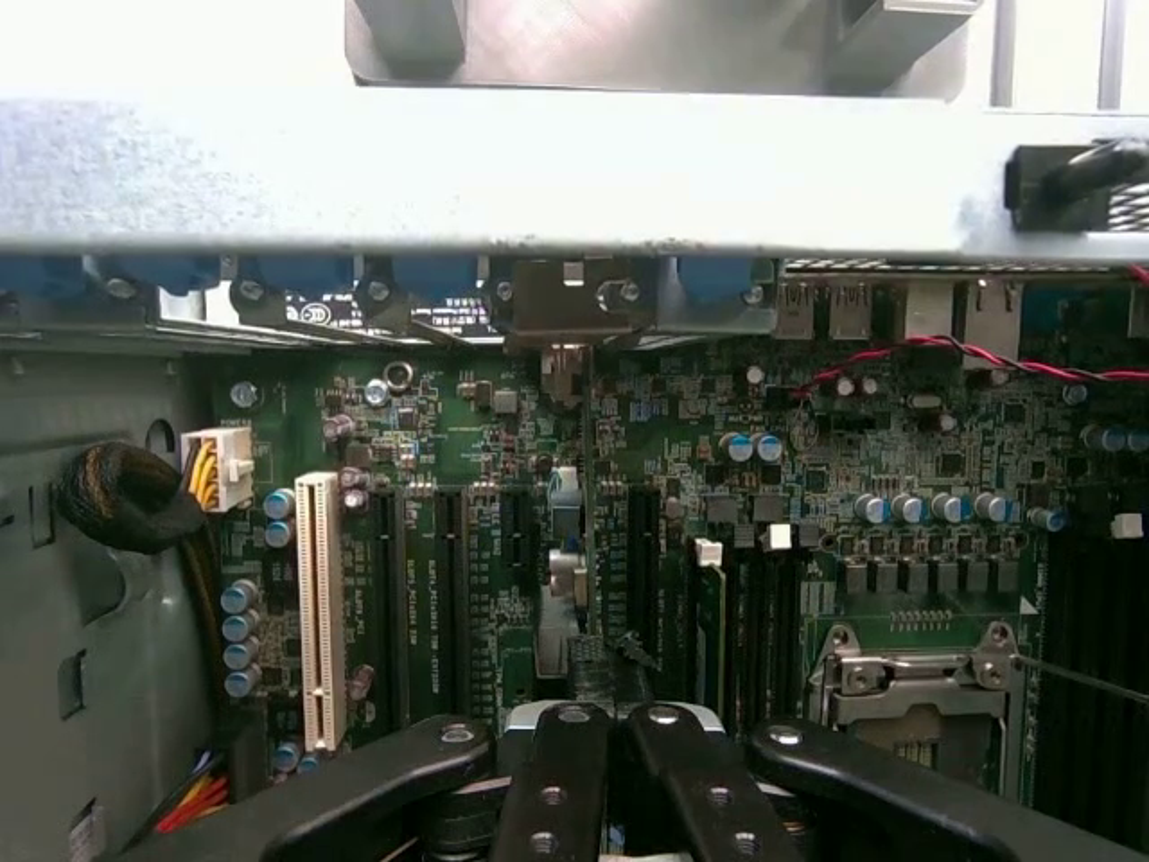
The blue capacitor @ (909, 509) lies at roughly 9.0 in from the camera.
